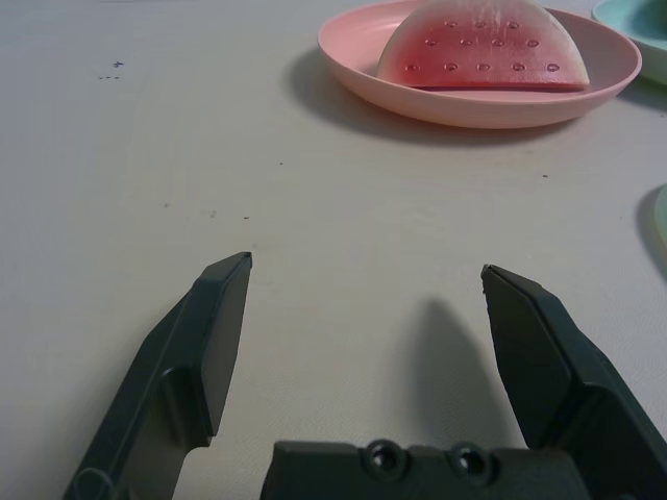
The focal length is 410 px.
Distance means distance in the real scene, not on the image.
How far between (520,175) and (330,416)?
0.462 ft

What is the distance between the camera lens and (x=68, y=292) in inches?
6.08

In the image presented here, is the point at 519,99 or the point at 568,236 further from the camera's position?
the point at 519,99

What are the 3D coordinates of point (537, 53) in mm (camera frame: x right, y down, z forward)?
(123, -119, 246)

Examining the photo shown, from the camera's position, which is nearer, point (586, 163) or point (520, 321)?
point (520, 321)

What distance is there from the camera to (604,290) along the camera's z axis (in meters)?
0.141

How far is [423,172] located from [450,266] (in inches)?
2.41

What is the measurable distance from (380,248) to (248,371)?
69 millimetres

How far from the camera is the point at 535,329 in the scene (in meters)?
0.091

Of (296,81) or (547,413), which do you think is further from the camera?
(296,81)

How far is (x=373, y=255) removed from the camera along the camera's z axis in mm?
159

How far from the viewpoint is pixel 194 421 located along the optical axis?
8.7 centimetres

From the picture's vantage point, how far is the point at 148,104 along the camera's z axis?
0.259m

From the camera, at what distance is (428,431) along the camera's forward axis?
0.114 meters

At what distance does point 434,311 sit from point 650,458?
0.076 meters

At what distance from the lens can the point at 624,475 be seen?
7.0 centimetres

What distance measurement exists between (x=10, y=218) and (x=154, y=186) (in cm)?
6.5

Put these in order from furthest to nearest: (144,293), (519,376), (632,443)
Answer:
(144,293) → (519,376) → (632,443)

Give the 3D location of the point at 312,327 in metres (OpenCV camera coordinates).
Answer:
(-0.007, 0.025, 0.138)

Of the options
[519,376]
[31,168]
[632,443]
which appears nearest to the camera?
[632,443]

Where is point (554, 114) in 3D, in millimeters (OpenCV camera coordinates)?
(107, -67, 197)

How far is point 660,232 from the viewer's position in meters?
0.159

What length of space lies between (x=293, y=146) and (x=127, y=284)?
4.23 inches
